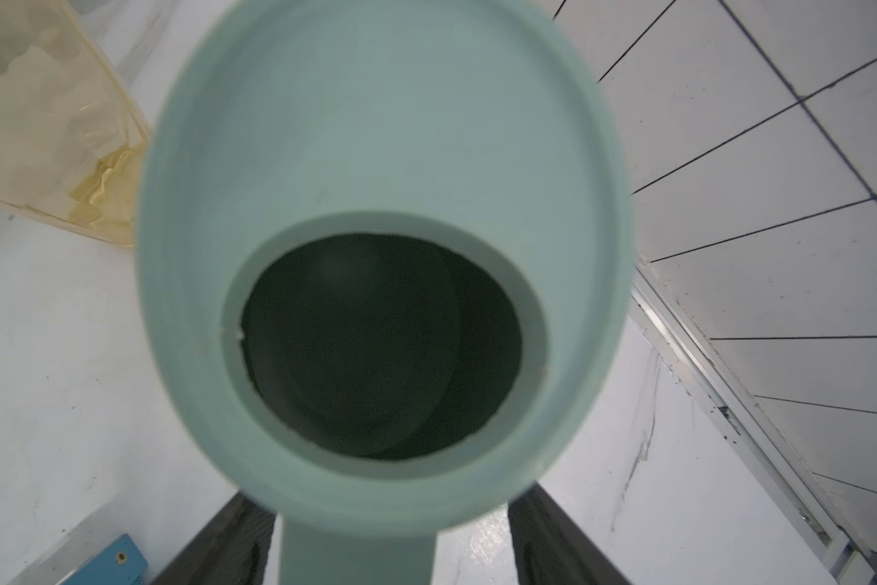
Question: Please say if the yellowish tumbler at x=25, y=115 is on the left or right of the tool. Reply in plain English.
Answer: Left!

Question: would 30 millimetres of forward travel leave the gripper short of the yellowish tumbler at x=25, y=115
Return a boolean.
Answer: True

Question: Vertically, in the tool's frame, how far is it from the tool tip's line to the yellowish tumbler at x=25, y=115? Report lengths in millimeters. Reply in plain English.
Answer: Approximately 89 millimetres up.

